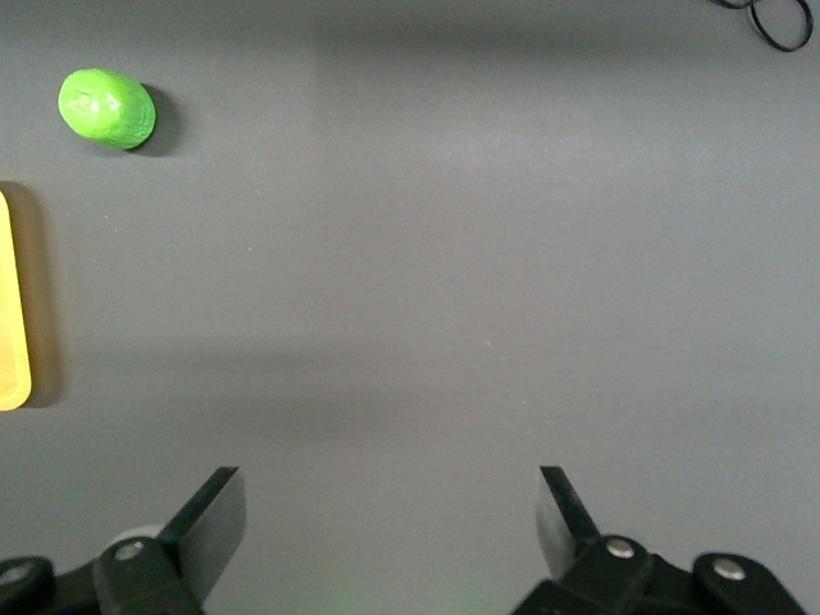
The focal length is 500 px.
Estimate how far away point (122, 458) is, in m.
0.610
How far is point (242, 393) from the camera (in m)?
0.595
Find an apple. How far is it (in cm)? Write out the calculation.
Position in the image: (108, 108)
Endpoints: (95, 141), (119, 74)
Size in the image = √((119 − 95)² + (141 − 74)²) = 71 px
Actual size ≈ 6.9 cm
Depth = focal length × actual size / size in the image = 500 × 6.9 / 71 = 48.6 cm
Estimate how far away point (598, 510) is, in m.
0.628
